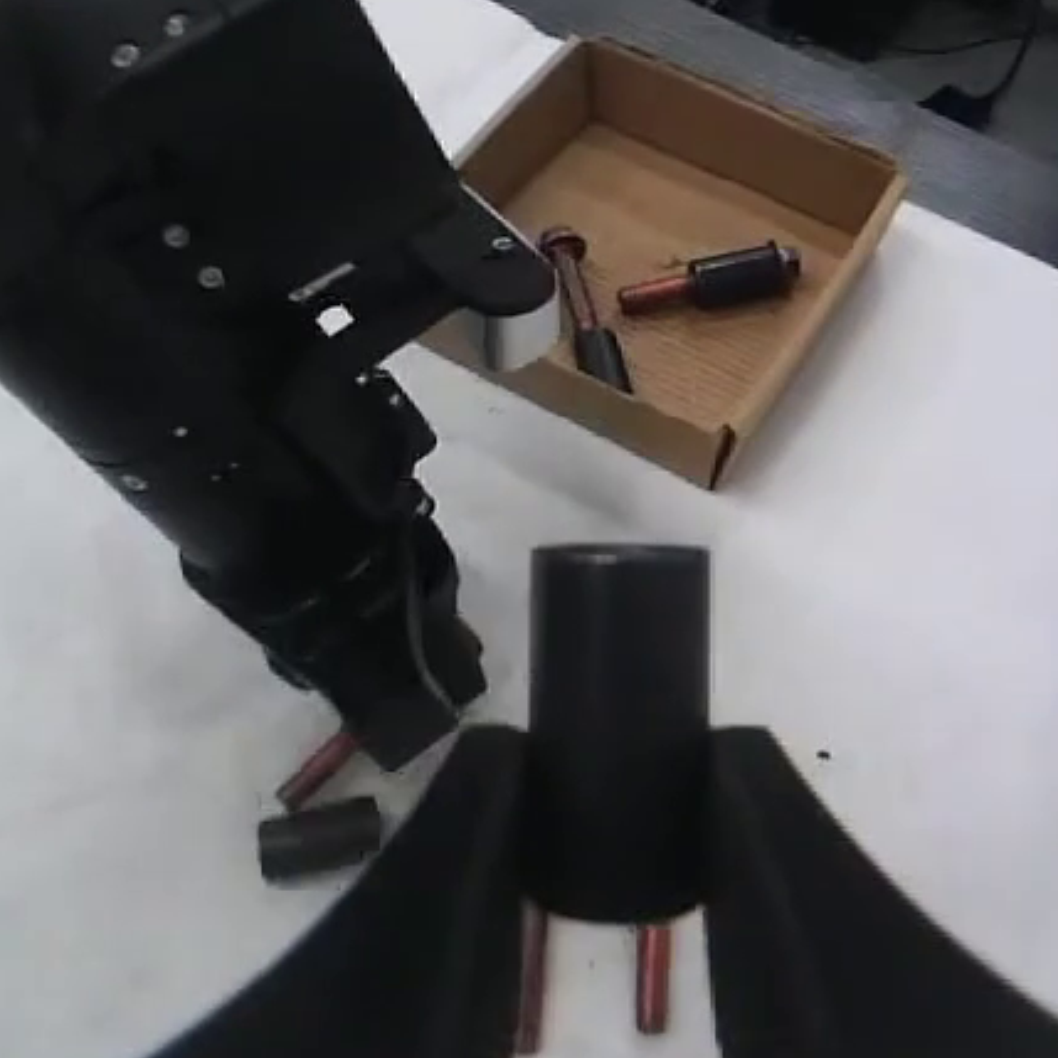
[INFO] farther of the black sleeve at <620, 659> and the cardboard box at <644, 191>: cardboard box
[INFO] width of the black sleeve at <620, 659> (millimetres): 17
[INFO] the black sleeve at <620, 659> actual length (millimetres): 35
